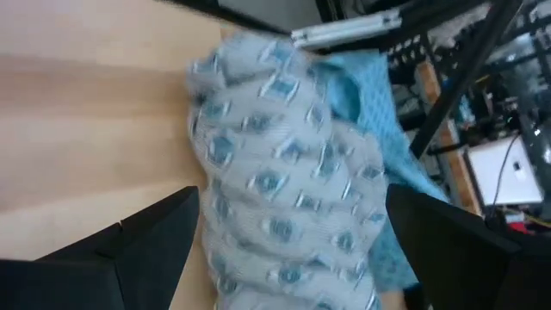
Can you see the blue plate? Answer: no
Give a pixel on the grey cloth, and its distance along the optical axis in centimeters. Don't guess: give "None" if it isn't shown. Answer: (284,172), 15.8 cm
